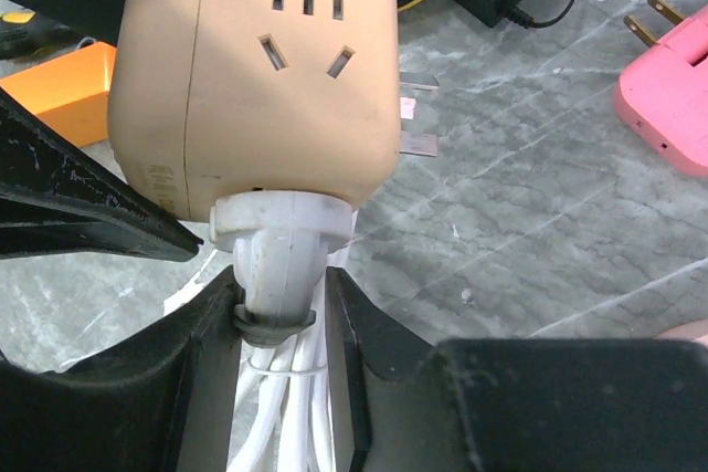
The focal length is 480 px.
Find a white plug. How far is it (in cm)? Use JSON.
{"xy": [279, 252], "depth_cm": 10.5}
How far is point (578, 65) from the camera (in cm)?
21.3
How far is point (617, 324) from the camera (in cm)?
19.4
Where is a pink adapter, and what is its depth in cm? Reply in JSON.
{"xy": [701, 81], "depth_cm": 18.2}
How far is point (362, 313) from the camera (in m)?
0.10
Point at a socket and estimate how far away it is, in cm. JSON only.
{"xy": [254, 75], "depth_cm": 9.5}
